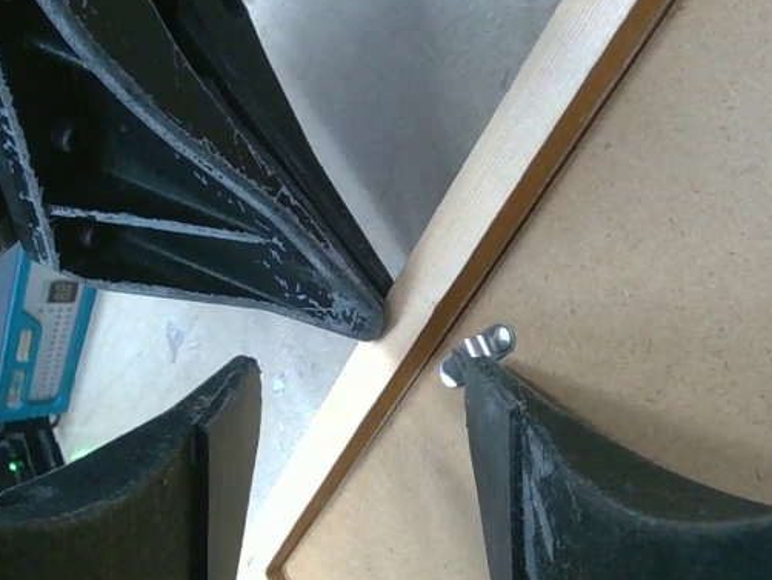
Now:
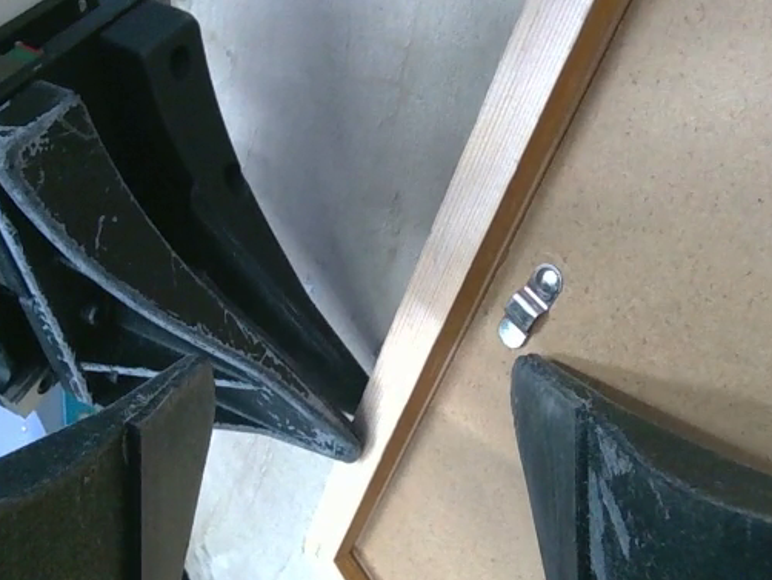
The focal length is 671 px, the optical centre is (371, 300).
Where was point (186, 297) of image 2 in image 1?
moved
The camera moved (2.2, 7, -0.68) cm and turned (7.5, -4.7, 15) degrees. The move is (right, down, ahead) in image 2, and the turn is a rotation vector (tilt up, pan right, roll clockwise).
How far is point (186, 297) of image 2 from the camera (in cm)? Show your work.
Match in image 1: it moved, so can't triangulate
Estimated depth: about 15.9 cm
